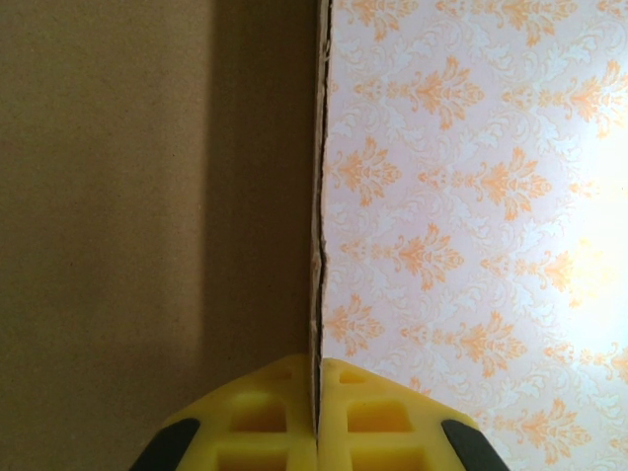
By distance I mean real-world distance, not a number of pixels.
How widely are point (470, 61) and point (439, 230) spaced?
5.71 inches

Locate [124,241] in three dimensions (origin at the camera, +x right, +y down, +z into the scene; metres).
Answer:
(-0.059, 0.002, 0.121)

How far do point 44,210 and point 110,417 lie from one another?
69mm

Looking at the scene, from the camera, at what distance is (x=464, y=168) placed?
0.330 metres

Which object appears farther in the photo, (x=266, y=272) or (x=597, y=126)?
(x=597, y=126)

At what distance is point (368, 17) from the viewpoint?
0.331 m

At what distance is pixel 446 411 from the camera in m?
0.065

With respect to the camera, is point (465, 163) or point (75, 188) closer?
point (75, 188)

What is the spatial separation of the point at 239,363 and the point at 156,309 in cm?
3.1

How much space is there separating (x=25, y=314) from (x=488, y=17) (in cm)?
36.8

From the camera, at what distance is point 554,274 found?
1.069 feet

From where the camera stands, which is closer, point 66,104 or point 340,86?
point 66,104

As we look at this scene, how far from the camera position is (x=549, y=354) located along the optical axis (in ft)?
1.093

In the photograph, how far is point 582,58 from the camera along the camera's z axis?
0.305 m

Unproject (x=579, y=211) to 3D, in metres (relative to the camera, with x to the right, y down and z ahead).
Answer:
(0.222, -0.020, 0.317)

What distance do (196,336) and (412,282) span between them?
0.851ft

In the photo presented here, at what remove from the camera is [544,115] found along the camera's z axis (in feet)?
1.032

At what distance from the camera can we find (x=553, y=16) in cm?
30.6

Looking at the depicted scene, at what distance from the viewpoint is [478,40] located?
31.8cm

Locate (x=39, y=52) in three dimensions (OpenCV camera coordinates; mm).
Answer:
(-83, -55, 116)
